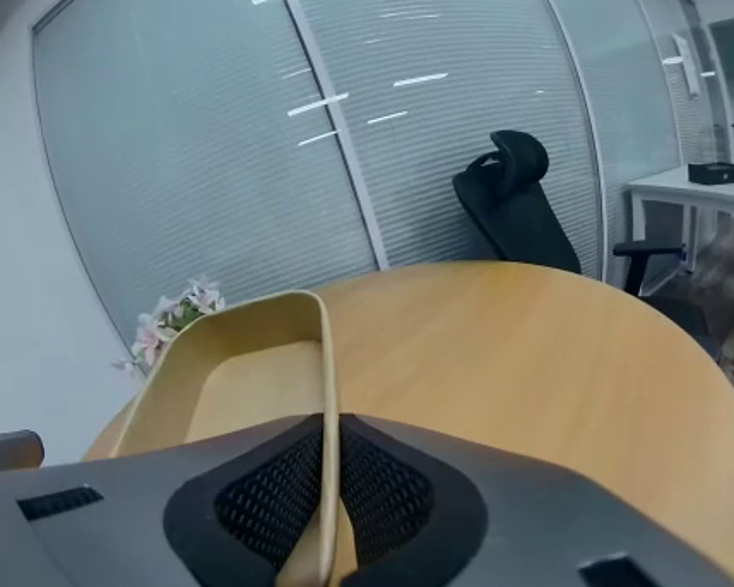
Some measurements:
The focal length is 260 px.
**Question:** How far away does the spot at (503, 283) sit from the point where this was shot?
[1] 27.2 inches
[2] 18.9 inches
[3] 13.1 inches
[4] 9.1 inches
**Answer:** [2] 18.9 inches

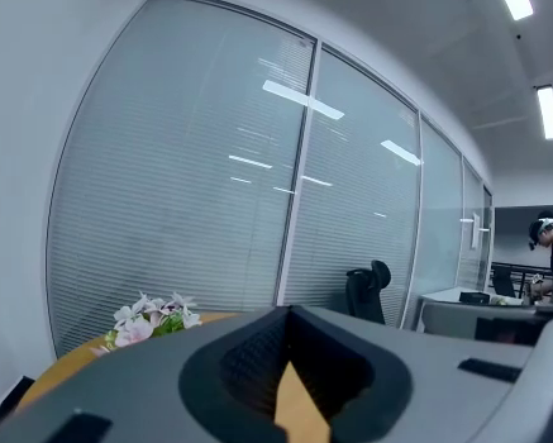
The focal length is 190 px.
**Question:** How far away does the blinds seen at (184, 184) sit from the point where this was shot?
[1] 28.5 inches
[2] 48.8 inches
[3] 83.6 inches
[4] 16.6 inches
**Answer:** [1] 28.5 inches

